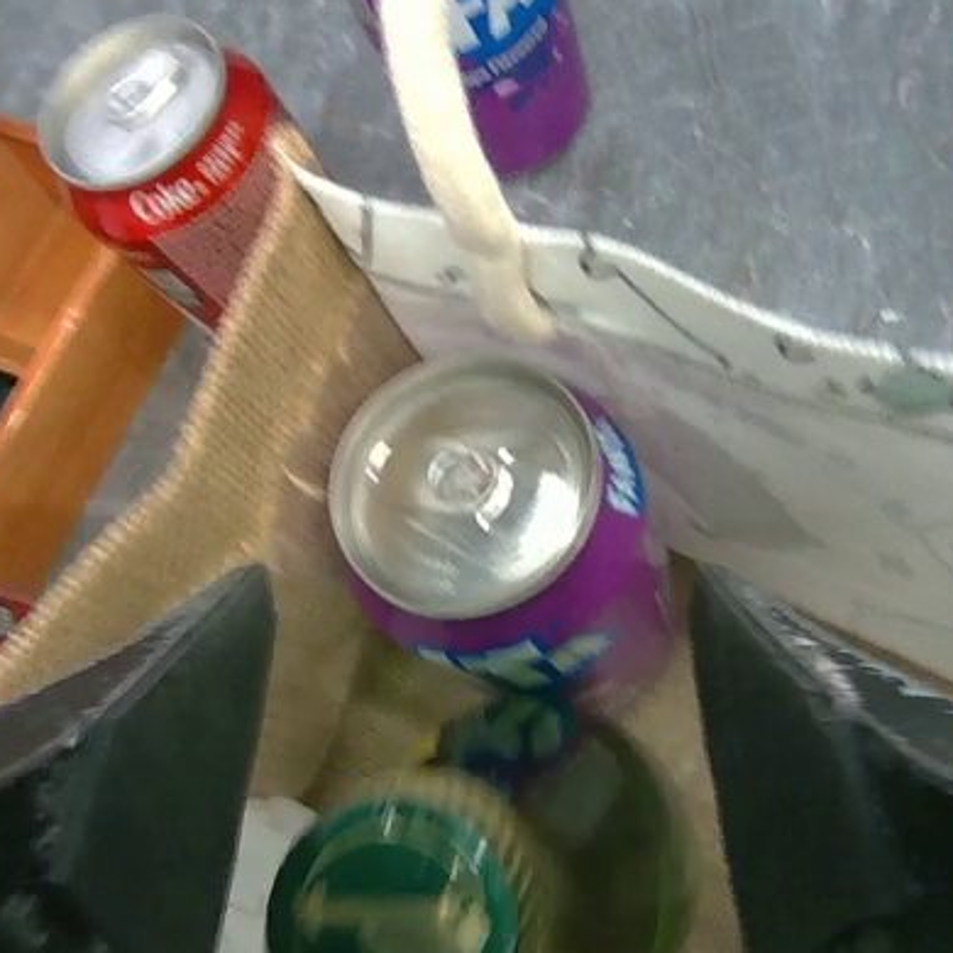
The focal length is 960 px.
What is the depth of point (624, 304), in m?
0.159
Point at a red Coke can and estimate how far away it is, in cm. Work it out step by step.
Location: (155, 116)
Edge pixels: (103, 238), (254, 64)
Apparent size = sqrt((254 - 103)^2 + (238 - 64)^2) = 230 px
Actual size: about 6.1 cm
Depth = focal length * actual size / apparent size = 960 * 6.1 / 230 = 25.5 cm
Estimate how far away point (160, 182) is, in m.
0.242
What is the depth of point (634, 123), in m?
0.342
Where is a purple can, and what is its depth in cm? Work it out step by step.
Location: (504, 551)
Edge pixels: (459, 668), (569, 389)
Apparent size = sqrt((569 - 459)^2 + (668 - 389)^2) = 300 px
Actual size: about 5.7 cm
Depth = focal length * actual size / apparent size = 960 * 5.7 / 300 = 18.2 cm
